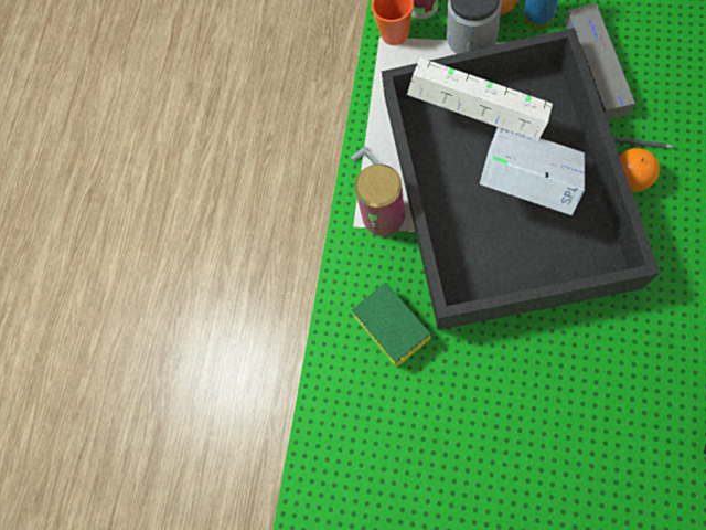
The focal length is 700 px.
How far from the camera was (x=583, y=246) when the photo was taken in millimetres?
1040

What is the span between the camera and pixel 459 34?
110.9 centimetres

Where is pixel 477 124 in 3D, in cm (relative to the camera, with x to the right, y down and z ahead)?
(19.7, -22.3, 112.1)

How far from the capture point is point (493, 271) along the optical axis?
1043 millimetres

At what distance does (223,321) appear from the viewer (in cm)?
202.6

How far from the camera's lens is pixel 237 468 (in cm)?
189.3

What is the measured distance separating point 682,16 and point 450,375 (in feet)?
2.294

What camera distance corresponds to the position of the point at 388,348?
0.990m

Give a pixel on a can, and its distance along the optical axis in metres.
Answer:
(381, 199), 0.968 metres

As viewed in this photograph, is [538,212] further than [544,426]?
Yes

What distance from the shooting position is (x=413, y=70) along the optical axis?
3.546 feet

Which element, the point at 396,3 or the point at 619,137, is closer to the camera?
the point at 619,137

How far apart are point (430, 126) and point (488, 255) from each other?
9.22 inches

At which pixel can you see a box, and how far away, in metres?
(535,170), 0.963 metres

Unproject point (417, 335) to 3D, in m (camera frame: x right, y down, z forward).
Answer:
(0.091, 0.099, 0.991)

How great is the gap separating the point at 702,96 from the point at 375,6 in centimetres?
53.0

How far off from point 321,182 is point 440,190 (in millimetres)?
1073

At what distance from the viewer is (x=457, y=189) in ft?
3.575

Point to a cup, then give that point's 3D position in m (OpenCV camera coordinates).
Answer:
[393,11], at (0.067, -0.422, 1.173)
